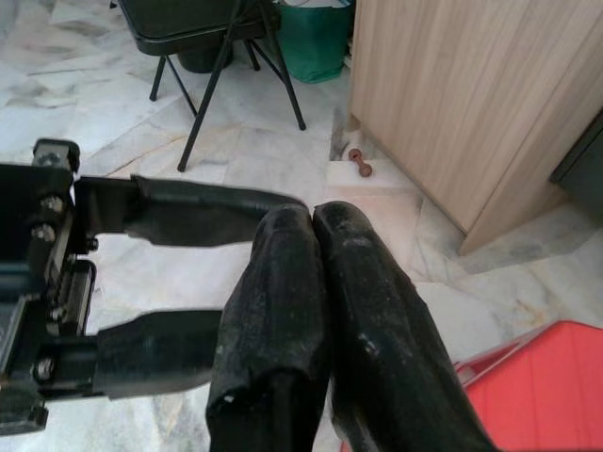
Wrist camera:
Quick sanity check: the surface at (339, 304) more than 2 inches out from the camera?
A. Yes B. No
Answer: A. Yes
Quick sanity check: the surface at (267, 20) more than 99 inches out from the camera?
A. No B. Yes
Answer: A. No
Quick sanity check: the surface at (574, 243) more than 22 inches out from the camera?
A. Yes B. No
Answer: A. Yes
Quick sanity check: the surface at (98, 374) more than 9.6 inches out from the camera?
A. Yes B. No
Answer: B. No
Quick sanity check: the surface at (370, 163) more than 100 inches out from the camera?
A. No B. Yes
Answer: A. No
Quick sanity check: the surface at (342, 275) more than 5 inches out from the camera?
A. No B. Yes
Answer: A. No
